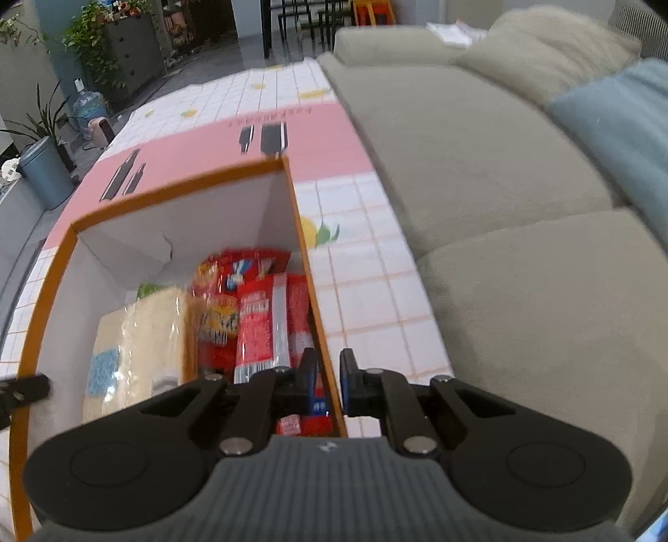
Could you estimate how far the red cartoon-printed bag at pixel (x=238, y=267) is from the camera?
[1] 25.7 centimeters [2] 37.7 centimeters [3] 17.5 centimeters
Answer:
1
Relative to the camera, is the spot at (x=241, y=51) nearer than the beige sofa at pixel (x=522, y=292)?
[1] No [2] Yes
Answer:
1
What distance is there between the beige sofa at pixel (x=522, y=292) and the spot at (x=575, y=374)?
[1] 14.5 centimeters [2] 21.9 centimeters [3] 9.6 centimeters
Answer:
3
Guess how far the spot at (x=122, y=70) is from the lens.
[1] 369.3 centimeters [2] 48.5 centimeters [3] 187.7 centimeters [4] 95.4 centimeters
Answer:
3
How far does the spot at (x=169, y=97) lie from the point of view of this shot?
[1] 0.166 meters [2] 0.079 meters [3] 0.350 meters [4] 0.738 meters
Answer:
4
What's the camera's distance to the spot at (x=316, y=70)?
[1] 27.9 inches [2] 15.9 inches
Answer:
1
